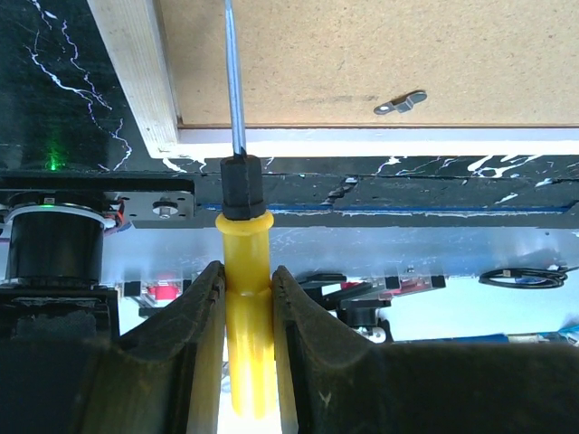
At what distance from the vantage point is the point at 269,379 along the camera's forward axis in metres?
0.139

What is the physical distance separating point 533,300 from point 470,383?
9.615 feet

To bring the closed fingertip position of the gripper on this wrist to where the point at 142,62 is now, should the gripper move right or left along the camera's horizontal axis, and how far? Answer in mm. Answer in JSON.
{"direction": "left", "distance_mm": 32}

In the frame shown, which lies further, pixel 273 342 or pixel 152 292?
pixel 152 292

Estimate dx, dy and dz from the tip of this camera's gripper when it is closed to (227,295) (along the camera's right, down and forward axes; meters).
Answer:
(-0.005, 0.007, -0.018)

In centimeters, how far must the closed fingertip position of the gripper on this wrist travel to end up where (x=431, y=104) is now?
10.9

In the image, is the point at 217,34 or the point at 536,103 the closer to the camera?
the point at 217,34

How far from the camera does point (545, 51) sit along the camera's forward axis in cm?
15.2

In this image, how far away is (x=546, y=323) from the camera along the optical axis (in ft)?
8.345

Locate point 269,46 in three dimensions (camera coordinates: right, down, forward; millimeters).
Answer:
(-7, -59, 135)

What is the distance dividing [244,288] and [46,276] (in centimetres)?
18.9

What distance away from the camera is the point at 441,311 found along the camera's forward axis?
2.366m

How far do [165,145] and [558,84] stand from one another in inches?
6.74

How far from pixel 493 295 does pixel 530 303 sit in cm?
26.4

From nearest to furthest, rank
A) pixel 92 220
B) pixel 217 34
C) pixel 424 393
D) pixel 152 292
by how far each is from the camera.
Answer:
1. pixel 424 393
2. pixel 217 34
3. pixel 92 220
4. pixel 152 292

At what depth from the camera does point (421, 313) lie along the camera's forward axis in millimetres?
2332

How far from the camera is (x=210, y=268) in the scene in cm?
13.0

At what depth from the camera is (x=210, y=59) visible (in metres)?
0.139

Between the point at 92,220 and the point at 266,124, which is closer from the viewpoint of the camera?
the point at 266,124

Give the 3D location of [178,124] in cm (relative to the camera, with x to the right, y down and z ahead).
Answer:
(-5.1, -4.2, 17.6)

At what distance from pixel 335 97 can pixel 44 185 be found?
0.208 m

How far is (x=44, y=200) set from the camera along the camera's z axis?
25.4cm

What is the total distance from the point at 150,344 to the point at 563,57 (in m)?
0.176

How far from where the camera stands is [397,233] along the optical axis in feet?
1.525

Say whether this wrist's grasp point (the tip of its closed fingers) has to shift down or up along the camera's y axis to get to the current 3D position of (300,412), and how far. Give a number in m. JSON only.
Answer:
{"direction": "down", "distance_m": 0.017}

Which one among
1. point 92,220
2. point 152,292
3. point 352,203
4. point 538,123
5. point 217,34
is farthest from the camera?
point 152,292

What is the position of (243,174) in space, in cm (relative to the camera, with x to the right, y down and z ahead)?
(-1.4, -1.3, 12.1)
